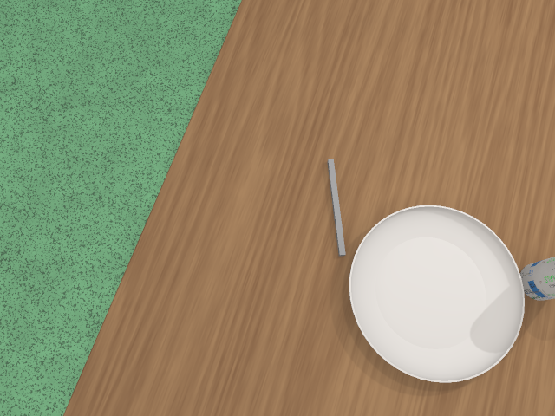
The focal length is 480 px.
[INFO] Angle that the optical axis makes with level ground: 74 deg
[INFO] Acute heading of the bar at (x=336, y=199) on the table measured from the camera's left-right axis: 85 deg
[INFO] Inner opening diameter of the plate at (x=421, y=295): 24 centimeters
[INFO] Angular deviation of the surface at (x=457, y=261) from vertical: 90 deg
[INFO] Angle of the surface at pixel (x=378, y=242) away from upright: 68 deg
